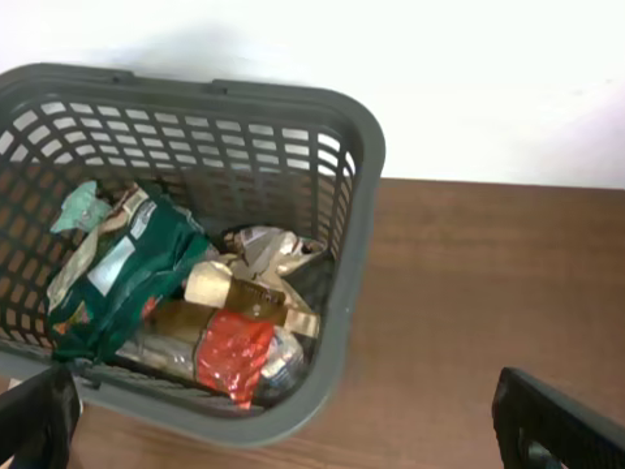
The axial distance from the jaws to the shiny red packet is 28.7 centimetres.
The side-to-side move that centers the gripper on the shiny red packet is 5.8 centimetres to the left.
